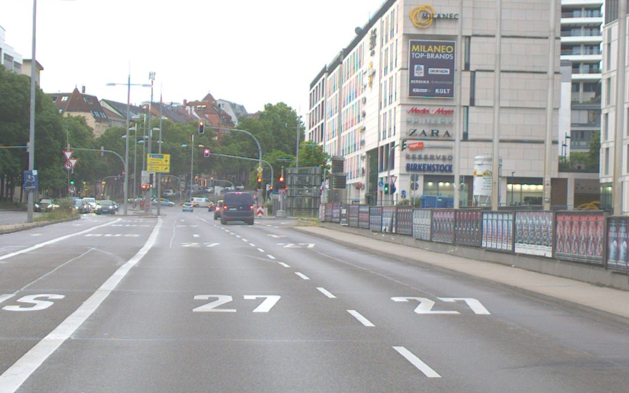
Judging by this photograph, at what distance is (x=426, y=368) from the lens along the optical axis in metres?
15.4

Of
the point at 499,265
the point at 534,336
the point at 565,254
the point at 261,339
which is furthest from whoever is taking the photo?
the point at 499,265

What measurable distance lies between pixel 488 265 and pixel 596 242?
5.68 meters

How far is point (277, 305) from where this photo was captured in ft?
78.8

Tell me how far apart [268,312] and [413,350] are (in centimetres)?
546

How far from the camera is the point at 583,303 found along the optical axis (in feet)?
79.6

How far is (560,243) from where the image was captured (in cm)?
3315

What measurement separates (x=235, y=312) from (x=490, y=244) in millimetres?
19810

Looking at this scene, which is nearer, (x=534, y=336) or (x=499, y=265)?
(x=534, y=336)

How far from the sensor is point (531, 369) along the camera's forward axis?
15537 mm

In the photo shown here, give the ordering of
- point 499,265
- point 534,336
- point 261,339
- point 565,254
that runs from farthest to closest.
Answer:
point 499,265 > point 565,254 > point 534,336 > point 261,339

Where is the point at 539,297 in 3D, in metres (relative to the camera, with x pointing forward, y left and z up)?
(26.99, -3.53, -1.58)

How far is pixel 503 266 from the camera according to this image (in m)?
34.9

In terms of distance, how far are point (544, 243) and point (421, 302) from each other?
1014 centimetres

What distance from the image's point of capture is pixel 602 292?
84.5 feet

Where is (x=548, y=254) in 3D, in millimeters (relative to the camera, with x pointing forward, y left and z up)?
(34561, -4716, -1172)

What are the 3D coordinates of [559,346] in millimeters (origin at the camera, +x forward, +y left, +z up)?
(17838, -2548, -1559)

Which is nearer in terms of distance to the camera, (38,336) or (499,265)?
(38,336)

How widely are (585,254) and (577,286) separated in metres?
3.74

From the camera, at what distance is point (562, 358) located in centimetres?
1642

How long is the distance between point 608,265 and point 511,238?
8.82 m

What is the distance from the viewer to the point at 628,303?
75.9 feet

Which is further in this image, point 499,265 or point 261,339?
point 499,265
